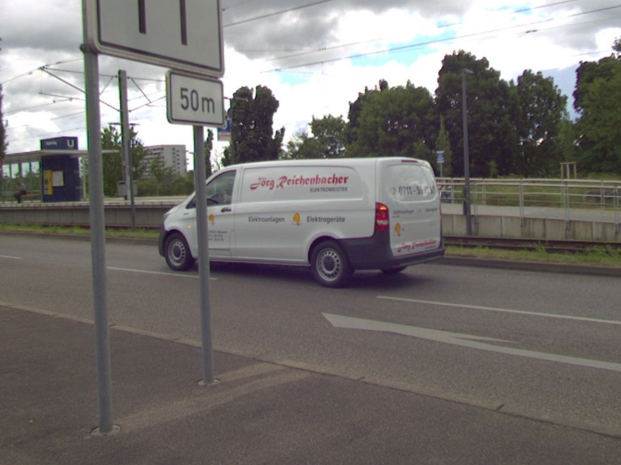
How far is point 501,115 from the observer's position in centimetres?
4358

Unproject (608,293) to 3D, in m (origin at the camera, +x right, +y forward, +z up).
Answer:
(3.85, 8.10, -0.77)

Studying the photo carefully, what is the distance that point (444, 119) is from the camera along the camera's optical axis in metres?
42.4

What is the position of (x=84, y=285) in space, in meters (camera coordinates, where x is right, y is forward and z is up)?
(-3.58, 9.95, -0.80)

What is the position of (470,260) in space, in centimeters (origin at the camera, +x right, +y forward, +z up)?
(221, 865, -37)

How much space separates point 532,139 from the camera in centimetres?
4770

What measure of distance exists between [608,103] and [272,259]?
27.7m

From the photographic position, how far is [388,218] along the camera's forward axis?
8.29 m

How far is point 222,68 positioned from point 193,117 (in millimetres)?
423

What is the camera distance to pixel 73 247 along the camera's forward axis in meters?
16.6

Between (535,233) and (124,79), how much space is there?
22.0 metres

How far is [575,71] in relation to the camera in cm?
4346

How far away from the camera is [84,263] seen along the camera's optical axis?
1302 cm

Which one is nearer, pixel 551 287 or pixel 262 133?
pixel 551 287

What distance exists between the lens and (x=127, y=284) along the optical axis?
9.88 meters

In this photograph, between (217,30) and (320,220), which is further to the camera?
(320,220)

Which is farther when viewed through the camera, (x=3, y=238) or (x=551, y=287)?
(x=3, y=238)

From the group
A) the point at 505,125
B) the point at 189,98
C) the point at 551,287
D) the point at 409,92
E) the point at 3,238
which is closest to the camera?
the point at 189,98

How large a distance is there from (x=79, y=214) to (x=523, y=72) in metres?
34.1

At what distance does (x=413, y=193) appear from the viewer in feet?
26.5

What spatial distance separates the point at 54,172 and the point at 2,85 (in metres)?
8.18

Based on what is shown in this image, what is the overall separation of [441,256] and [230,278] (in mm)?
3761

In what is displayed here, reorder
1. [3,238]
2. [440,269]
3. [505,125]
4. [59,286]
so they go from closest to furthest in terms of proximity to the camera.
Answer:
[440,269]
[59,286]
[3,238]
[505,125]
